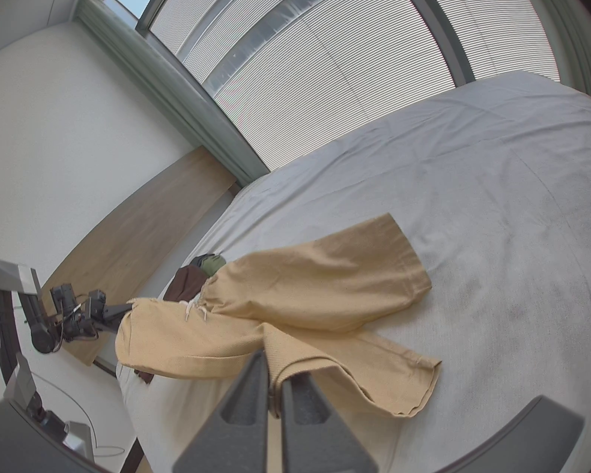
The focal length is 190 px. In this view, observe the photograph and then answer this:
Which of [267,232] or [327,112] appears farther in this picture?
[327,112]

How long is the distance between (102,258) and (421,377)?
1.17 m

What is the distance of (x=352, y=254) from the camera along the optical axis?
0.29 meters

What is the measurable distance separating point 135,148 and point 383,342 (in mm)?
1514

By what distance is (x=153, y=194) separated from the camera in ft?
3.09

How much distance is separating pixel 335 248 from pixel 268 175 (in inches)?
43.72

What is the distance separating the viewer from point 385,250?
0.26 metres

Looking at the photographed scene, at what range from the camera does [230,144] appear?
123.1 cm

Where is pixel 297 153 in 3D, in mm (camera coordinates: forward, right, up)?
(1287, 24, 568)

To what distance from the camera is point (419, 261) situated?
223 mm

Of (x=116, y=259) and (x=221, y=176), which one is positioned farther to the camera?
(x=221, y=176)

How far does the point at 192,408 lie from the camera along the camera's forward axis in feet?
0.80

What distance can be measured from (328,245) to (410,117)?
0.72 meters

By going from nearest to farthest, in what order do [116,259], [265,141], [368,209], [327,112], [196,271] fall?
[368,209] → [196,271] → [116,259] → [327,112] → [265,141]

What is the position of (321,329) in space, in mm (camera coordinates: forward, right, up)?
(245, 37, -125)

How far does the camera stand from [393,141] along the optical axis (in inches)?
22.46

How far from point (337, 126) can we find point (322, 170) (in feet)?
1.92

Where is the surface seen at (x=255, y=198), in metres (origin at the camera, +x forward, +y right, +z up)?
(1.018, -0.215, 0.205)

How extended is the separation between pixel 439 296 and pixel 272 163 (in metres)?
1.38

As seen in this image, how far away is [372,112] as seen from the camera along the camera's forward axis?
0.98m

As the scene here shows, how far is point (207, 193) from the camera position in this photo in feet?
4.03

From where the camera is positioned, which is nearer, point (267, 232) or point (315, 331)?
point (315, 331)

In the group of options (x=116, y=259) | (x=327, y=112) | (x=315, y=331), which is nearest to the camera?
(x=315, y=331)
